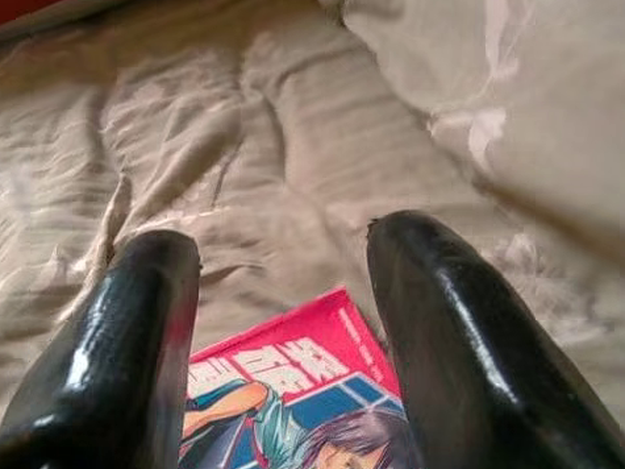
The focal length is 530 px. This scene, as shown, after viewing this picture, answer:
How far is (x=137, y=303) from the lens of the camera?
0.065 meters

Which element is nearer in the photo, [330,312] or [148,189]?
[330,312]

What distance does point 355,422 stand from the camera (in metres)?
0.243

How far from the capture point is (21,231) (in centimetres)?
38.7

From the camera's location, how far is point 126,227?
369 millimetres

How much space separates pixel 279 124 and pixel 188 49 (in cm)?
16.5

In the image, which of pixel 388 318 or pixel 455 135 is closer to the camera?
pixel 388 318

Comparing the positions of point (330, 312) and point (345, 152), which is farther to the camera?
point (345, 152)

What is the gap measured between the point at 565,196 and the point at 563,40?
0.272ft

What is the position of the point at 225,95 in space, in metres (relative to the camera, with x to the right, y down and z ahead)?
(-0.078, -0.122, 0.461)

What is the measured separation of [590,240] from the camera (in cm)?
24.8

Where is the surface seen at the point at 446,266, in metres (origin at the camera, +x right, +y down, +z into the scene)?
(0.018, 0.005, 0.074)

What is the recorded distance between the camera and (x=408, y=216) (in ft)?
0.307

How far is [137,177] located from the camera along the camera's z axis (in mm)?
408

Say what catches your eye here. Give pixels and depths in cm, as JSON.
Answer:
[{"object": "cover", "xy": [298, 467], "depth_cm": 23.3}]

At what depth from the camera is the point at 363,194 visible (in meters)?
0.347

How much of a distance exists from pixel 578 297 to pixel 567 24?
137 millimetres

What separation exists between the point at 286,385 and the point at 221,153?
0.698 feet
